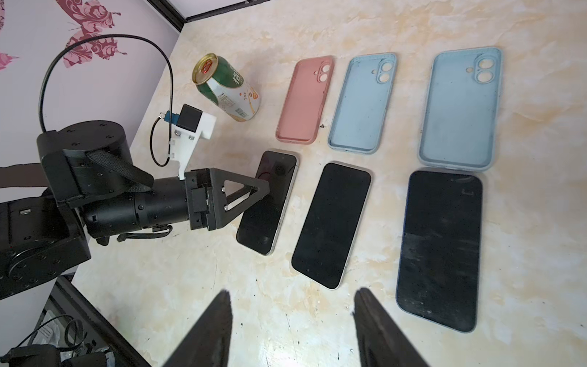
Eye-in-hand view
Input: what is distance between the surface at (550, 197) and the surface at (377, 0)
(a) 189 mm
(b) 361 mm
Output: (b) 361 mm
Input: Checking: how far is the surface at (550, 197) from my camera right now?
(a) 120 mm
(b) 240 mm
Output: (b) 240 mm
Input: How far are the surface at (255, 59) and the surface at (271, 236) from each other?
(a) 154 mm
(b) 352 mm
(c) 233 mm
Output: (b) 352 mm
Input: In this picture, how far from the camera is the surface at (255, 59)?
(a) 505 mm
(b) 923 mm
Output: (a) 505 mm
Input: Is the surface at (393, 236) more than 200 mm from where the picture was taken?
(a) No
(b) Yes
Output: (b) Yes
